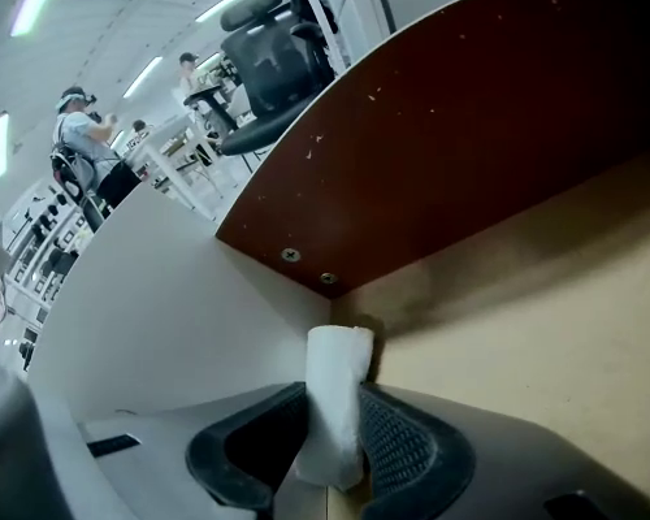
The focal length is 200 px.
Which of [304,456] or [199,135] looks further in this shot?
[199,135]

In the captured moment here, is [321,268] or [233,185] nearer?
[321,268]

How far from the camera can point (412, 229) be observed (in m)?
0.096

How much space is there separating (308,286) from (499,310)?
0.379 ft

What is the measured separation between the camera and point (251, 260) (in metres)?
0.122

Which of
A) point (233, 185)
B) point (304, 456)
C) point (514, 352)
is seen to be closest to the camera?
point (514, 352)

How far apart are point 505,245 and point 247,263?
0.143m

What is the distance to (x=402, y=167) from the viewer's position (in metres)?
0.073

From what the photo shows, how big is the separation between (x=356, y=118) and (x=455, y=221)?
0.219 ft

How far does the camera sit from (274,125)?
72.8 cm

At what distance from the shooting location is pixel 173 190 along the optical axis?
1.818m

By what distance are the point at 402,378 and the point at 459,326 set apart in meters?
0.039

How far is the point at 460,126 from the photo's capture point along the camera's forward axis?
0.057 m

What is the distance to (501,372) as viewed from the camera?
55mm

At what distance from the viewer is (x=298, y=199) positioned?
0.089m

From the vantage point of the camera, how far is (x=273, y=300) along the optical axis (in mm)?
120

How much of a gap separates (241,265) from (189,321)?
44 millimetres

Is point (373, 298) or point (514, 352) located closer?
point (514, 352)

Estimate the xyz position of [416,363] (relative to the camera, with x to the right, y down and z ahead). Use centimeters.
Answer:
(4.6, 5.1, 8.3)

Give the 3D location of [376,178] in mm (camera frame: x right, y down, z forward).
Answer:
(21, -34, 78)

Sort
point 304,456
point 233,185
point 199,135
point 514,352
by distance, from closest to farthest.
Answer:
point 514,352
point 304,456
point 199,135
point 233,185

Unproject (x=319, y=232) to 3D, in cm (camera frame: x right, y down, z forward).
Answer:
(-0.3, -1.5, 10.3)

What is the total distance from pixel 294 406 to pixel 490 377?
0.096 m
